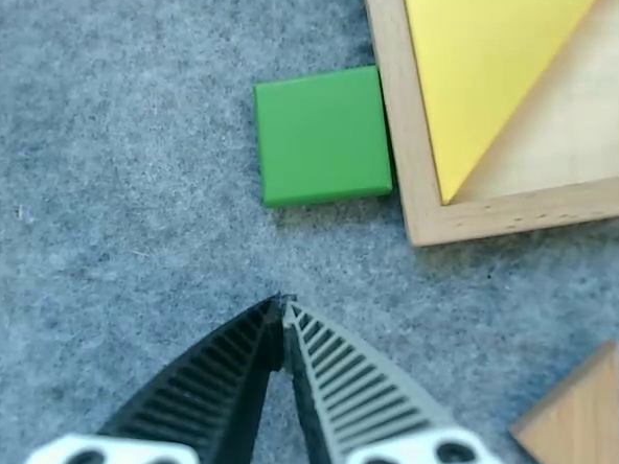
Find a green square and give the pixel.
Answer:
(323, 134)

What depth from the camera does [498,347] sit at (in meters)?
0.123

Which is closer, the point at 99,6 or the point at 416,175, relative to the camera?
the point at 416,175

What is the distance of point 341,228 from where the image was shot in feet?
0.429

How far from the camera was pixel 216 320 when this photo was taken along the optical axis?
0.433ft

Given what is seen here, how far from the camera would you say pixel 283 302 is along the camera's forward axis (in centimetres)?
12.7

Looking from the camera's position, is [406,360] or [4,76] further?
[4,76]

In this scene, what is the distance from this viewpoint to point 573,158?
0.407 ft

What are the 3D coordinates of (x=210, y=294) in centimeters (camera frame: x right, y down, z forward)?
(-2.8, 1.8, 13.3)

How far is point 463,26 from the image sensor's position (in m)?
0.123

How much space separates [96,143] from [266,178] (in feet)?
0.184

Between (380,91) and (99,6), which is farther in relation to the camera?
(99,6)

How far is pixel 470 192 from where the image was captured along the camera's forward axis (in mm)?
126

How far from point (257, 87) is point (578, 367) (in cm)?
11.0

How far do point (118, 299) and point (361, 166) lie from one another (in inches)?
3.10

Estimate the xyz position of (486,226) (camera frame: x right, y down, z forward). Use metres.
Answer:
(0.044, -0.001, 0.118)

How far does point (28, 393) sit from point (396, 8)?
0.149m

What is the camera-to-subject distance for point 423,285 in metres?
0.127
